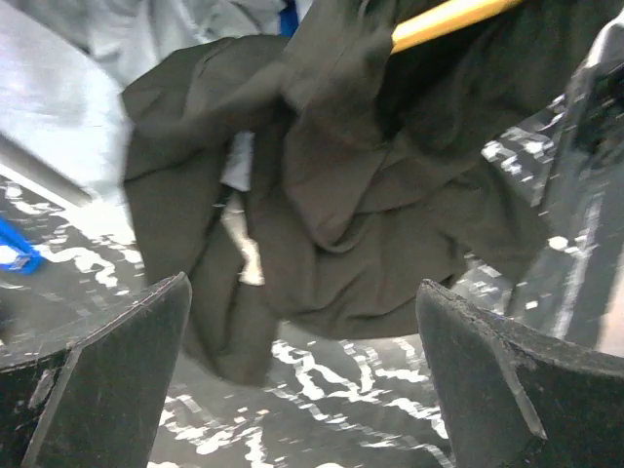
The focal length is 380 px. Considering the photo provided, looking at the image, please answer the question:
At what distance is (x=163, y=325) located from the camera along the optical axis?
0.12 m

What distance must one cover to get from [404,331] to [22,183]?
504mm

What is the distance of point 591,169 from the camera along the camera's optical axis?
505mm

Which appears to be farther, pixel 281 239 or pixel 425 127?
pixel 281 239

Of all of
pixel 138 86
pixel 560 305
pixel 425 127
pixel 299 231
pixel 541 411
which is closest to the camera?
pixel 541 411

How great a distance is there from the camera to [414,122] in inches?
15.38

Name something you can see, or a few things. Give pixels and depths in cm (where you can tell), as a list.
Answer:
- shirt (361,195): 39.2 cm
- hanger (450,19)

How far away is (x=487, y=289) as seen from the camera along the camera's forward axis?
0.48 m

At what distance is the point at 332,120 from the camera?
0.27 meters

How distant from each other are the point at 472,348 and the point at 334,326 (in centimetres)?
35.9

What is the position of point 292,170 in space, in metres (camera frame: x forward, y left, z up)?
(0.357, 0.012, 0.062)

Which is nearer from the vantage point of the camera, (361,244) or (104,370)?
(104,370)

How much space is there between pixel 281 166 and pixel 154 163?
14.6cm

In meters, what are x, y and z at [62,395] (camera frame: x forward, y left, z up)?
(0.073, 0.047, -0.031)

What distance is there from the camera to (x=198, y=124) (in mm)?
270

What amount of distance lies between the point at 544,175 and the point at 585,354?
0.51m

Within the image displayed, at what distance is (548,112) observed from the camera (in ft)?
1.68

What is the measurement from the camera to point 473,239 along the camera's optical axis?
0.48m
